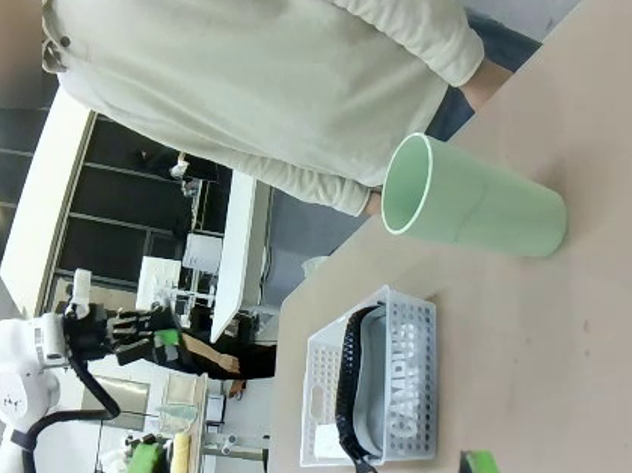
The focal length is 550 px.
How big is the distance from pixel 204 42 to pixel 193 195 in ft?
18.103

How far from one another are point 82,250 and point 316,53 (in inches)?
222.58

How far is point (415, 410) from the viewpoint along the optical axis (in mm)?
602

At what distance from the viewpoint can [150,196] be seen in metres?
5.910

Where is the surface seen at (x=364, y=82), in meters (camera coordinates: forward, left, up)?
(0.743, -0.069, 0.217)

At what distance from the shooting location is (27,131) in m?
4.740

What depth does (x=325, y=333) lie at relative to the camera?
32.65 inches

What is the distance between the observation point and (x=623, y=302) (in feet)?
1.269

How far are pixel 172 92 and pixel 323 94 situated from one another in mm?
216

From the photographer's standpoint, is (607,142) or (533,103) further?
(533,103)

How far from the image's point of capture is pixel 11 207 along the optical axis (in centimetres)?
480.2

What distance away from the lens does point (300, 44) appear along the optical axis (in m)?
0.700

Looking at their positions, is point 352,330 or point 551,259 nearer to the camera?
point 551,259

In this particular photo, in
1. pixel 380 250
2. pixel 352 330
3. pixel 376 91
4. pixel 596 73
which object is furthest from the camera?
pixel 380 250

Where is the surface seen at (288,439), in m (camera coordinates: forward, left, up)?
(1.106, 0.055, -0.431)

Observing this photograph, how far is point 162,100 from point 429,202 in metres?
0.494

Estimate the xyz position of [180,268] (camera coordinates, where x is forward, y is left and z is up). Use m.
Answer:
(5.556, 1.413, -0.328)

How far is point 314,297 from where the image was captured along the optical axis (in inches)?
44.87

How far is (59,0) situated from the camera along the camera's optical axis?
656 millimetres

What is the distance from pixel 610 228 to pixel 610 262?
0.097 ft

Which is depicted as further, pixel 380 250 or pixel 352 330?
pixel 380 250

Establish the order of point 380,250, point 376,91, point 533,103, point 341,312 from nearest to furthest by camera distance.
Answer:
1. point 533,103
2. point 376,91
3. point 380,250
4. point 341,312

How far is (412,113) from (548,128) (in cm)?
30.2
